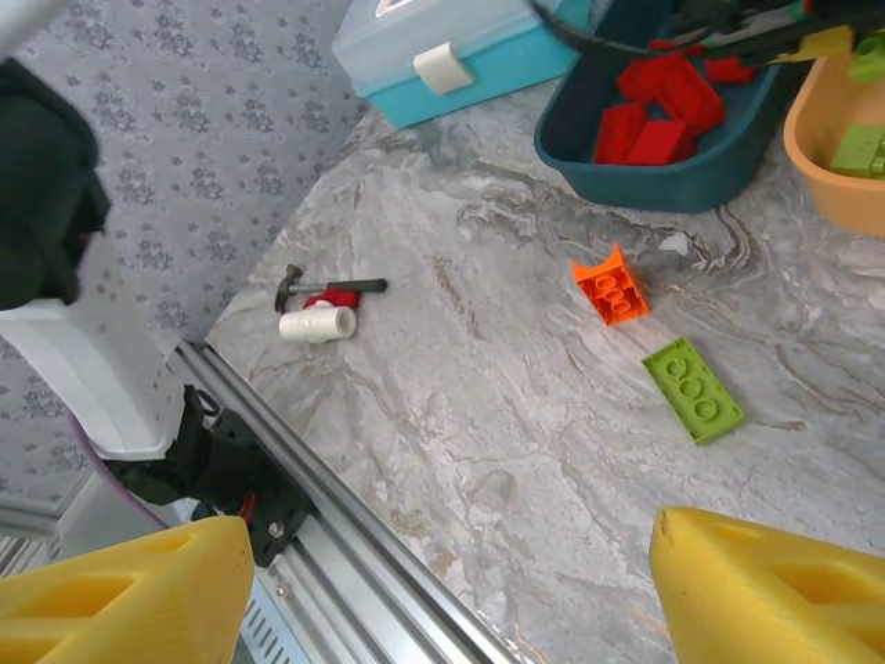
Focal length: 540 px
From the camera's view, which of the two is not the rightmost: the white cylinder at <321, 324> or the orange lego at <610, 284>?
the white cylinder

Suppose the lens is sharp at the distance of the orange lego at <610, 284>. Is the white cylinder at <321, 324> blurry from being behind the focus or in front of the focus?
behind the focus

